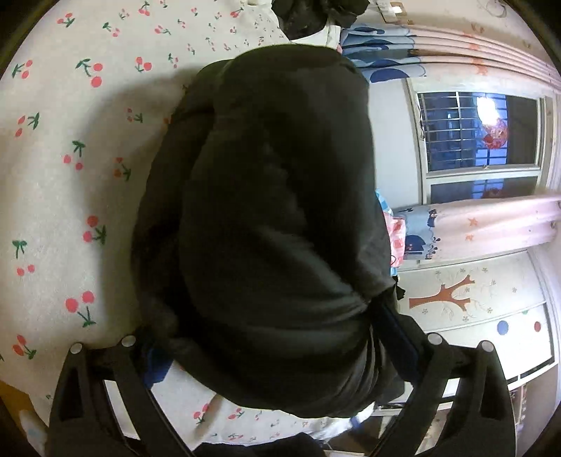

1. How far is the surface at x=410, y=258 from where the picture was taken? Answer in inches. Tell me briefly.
60.3 inches.
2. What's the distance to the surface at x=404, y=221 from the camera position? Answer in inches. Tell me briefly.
The surface at x=404, y=221 sits about 44.7 inches away.
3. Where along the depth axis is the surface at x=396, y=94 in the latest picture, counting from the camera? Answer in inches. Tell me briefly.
It's roughly 33.8 inches from the lens.
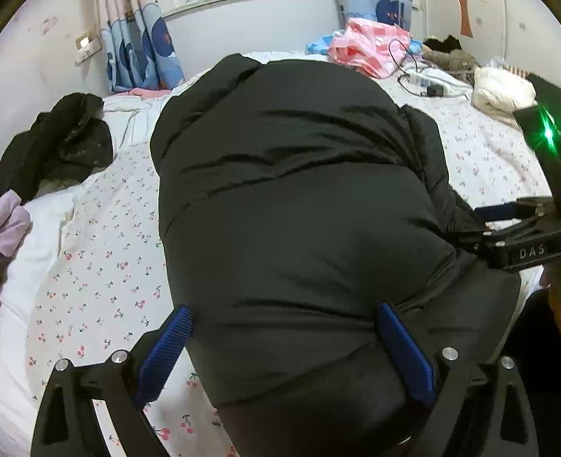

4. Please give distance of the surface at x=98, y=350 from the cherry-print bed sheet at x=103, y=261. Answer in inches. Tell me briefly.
~5.7 inches
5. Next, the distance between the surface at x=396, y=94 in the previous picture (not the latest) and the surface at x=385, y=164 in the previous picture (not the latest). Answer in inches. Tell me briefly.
My estimate is 17.7 inches.
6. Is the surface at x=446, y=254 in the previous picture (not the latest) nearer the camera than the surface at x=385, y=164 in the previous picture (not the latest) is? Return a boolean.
False
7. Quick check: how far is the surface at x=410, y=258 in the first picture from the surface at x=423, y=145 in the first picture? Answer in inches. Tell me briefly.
It's about 36.1 inches.
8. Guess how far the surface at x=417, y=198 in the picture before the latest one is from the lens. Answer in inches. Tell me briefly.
It's 50.4 inches away.
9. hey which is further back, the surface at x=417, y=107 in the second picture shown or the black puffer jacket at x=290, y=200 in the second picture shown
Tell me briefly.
The surface at x=417, y=107 in the second picture shown is further away.
